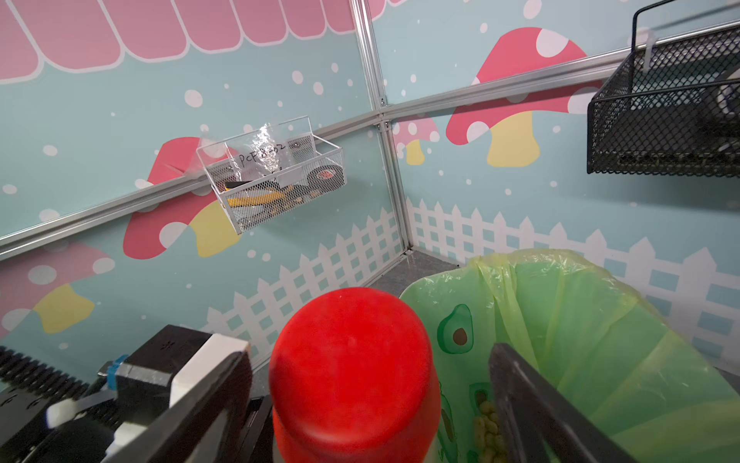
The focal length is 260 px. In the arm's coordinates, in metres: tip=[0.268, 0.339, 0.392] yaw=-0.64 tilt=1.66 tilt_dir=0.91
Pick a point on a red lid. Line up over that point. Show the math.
Red lid: pixel (353, 375)
Spot straight below the gripper: (365, 372)
Error right in the image ~ -0.004 m
Error up in the image ~ -0.001 m
Image right, in the arm's axes = (cos(yaw), sin(yaw)) = (cos(-0.64), sin(-0.64)) = (0.802, -0.597)
Image up, in the arm's axes = (-sin(yaw), cos(yaw)) = (0.597, 0.802)
Move = error right * image right + error up * image up = -0.004 * (0.802, -0.597) + (-0.001) * (0.597, 0.802) = (-0.004, 0.002) m
Goal = tip + move = (0.268, 0.339) + (-0.004, 0.002) = (0.264, 0.341) m
Length of the move = sqrt((-0.004)**2 + 0.002**2) = 0.004 m
Lined up before the move (within 0.02 m)? 0.004 < 0.02, so yes
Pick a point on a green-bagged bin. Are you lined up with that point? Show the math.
Green-bagged bin: pixel (535, 299)
Spot straight below the gripper: (365, 372)
Error right in the image ~ 0.167 m
Error up in the image ~ 0.181 m
Image right, in the arm's axes = (cos(yaw), sin(yaw)) = (cos(-0.64), sin(-0.64)) = (0.802, -0.597)
Image up, in the arm's axes = (-sin(yaw), cos(yaw)) = (0.597, 0.802)
Move = error right * image right + error up * image up = 0.167 * (0.802, -0.597) + 0.181 * (0.597, 0.802) = (0.242, 0.045) m
Goal = tip + move = (0.268, 0.339) + (0.242, 0.045) = (0.510, 0.384) m
Length of the move = sqrt(0.242**2 + 0.045**2) = 0.246 m
Lined up (within 0.02 m)? 0.246 >= 0.02, so no
